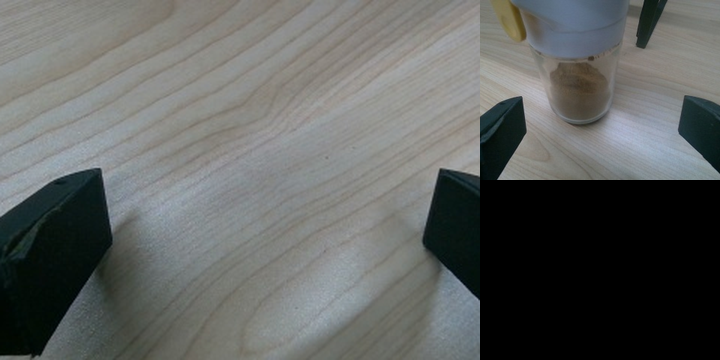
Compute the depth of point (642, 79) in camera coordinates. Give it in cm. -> 12.3 cm
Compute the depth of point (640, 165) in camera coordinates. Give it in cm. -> 8.5 cm
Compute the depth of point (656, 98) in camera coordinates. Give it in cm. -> 11.2 cm
